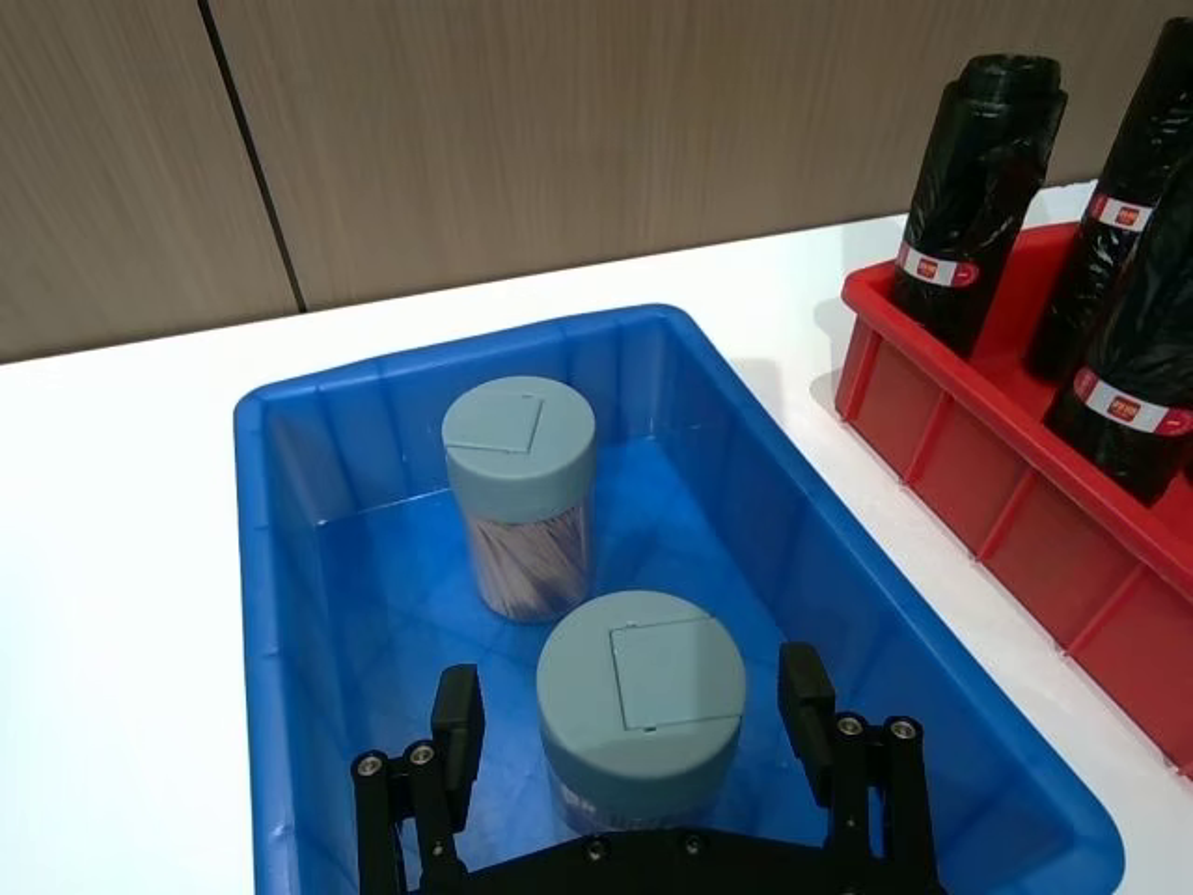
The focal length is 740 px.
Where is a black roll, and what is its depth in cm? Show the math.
Location: (996, 125)
Endpoints: (935, 335), (1015, 56)
Size in the image = √((1015 − 935)² + (335 − 56)²) = 290 px
True size ≈ 10.5 cm
Distance from the camera = focal length × true size ÷ size in the image = 740 × 10.5 ÷ 290 = 26.8 cm
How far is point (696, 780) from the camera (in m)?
0.159
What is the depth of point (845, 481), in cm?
33.9
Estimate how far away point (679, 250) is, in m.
0.494
